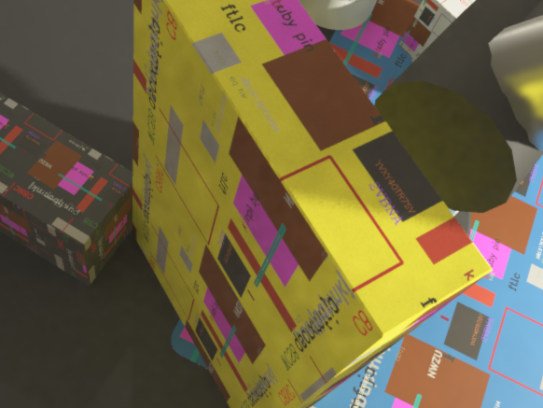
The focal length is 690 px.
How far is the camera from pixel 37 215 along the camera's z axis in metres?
0.458

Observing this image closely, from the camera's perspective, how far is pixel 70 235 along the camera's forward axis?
456 millimetres

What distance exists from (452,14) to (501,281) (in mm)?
237

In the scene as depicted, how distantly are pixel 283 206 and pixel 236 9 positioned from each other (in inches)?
3.38

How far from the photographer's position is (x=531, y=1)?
0.410 m

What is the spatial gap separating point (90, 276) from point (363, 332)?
31.5cm

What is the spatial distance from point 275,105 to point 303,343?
0.107 metres

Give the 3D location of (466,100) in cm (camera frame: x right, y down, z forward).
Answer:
(10.3, -5.5, 36.6)

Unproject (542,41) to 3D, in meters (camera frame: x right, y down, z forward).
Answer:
(0.139, -0.083, 0.354)

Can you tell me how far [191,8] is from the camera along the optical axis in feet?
0.923

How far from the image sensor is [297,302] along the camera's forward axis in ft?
0.961

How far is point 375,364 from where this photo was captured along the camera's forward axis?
1.760ft

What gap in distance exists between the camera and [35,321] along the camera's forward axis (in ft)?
1.660

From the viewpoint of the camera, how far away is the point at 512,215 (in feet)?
2.035

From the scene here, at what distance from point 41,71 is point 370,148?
1.366ft

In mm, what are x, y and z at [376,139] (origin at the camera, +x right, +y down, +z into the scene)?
(41, -25, 270)

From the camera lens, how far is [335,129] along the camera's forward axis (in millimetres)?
269
